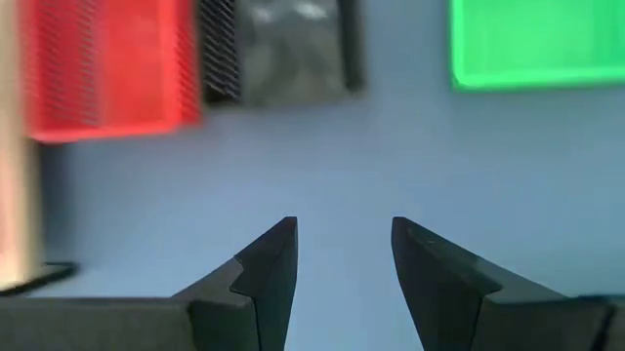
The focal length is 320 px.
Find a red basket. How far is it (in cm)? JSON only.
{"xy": [109, 66], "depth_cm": 27.2}
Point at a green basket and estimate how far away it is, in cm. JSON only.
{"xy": [530, 43], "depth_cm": 23.6}
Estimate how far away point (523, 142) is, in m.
0.238
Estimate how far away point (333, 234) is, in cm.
25.3
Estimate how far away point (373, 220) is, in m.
0.249
